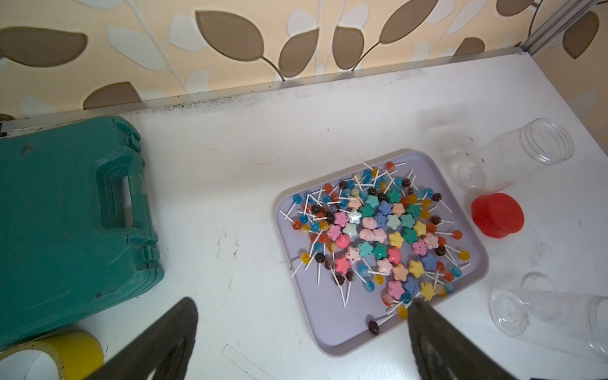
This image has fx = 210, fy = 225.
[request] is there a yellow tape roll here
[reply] yep
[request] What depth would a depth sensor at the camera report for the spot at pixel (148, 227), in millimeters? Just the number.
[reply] 288
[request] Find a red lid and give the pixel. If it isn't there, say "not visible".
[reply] (497, 214)
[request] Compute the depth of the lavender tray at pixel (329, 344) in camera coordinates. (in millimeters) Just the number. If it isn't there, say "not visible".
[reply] 292
